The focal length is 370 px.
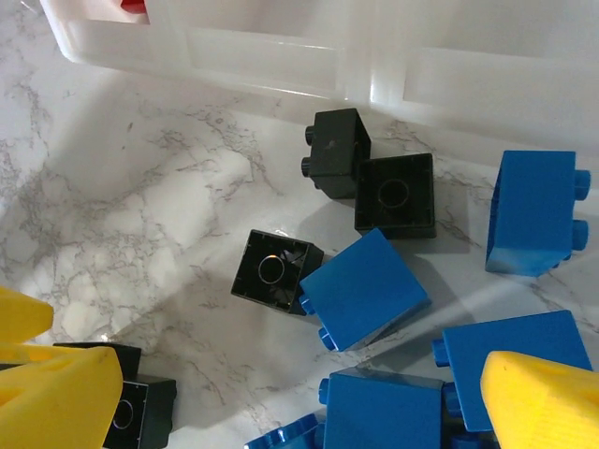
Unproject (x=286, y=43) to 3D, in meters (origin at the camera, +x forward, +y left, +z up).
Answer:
(0.166, 0.006, 0.083)

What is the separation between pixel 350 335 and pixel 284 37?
132 millimetres

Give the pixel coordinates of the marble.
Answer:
(318, 379)

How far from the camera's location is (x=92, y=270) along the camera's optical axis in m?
0.241

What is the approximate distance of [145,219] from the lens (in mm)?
234

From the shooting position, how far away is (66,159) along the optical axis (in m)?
0.284

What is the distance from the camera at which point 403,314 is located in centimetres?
13.8

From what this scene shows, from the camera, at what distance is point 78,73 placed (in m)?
0.310

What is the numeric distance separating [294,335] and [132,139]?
183mm

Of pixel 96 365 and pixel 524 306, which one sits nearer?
pixel 96 365

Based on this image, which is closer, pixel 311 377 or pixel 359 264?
pixel 359 264

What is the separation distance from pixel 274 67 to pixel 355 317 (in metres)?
0.120

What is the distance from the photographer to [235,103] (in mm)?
231

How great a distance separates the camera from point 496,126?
135 millimetres

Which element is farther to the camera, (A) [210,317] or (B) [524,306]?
(A) [210,317]

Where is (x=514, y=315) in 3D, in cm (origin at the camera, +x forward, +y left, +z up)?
(14.4, -8.5, -3.5)

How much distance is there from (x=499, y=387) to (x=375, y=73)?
118 mm

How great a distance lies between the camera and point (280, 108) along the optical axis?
8.50 inches

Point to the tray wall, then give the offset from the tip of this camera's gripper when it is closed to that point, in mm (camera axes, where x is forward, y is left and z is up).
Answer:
(271,67), offset (83, 14, 113)
